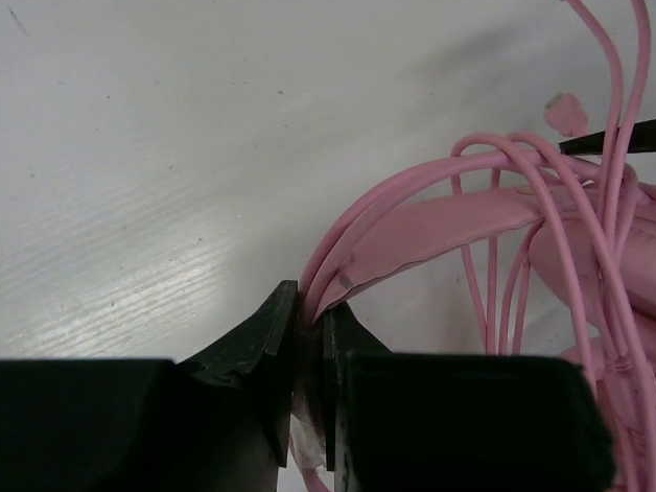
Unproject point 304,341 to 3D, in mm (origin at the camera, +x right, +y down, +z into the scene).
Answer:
(-7, 27, 117)

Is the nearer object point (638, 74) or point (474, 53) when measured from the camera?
point (474, 53)

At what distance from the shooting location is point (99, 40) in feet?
0.830

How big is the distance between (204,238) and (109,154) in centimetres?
7.7

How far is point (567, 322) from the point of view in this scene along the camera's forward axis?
1.021ft

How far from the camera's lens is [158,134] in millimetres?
257

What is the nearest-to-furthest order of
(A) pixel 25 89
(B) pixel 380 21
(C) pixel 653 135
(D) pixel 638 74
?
(C) pixel 653 135 → (A) pixel 25 89 → (B) pixel 380 21 → (D) pixel 638 74

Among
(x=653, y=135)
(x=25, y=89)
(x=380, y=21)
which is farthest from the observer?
(x=380, y=21)

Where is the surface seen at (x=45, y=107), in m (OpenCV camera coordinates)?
(-0.170, -0.083, 0.244)

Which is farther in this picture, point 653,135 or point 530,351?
point 530,351

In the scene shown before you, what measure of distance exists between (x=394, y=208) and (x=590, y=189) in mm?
65

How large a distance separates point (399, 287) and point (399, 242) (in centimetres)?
16.2

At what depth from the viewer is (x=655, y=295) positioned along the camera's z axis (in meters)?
0.139

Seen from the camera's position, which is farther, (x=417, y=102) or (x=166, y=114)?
(x=417, y=102)

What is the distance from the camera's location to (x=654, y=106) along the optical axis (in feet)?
1.116

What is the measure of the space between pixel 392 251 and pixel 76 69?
9.43 inches

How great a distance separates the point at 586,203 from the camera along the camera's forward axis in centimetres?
12.7

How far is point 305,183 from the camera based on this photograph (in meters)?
0.275

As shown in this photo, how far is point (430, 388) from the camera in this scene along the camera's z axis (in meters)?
0.036

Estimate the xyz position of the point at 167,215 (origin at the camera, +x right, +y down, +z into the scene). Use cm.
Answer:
(-10.0, -1.9, 25.5)

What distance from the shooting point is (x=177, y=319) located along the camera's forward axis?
252 millimetres

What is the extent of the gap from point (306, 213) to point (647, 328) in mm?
189

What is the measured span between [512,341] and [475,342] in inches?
1.18
